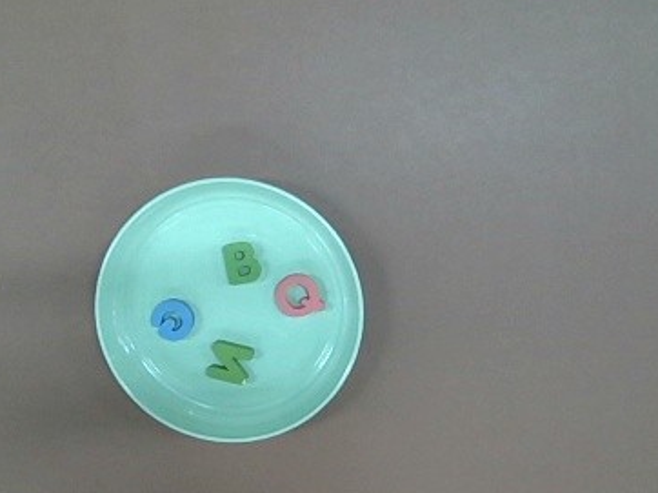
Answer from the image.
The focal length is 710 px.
Give me the range from the camera to the green plate at 229,301.
=> 54.0 centimetres
the green plate at 229,301, width
=> 19.7 centimetres
